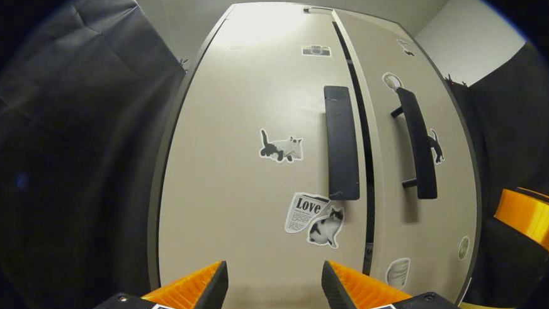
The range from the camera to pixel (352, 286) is 91 mm.
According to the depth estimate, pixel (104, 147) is 419 mm from the camera.
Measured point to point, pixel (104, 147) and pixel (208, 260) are 502 mm apart.
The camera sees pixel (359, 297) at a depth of 76 mm.
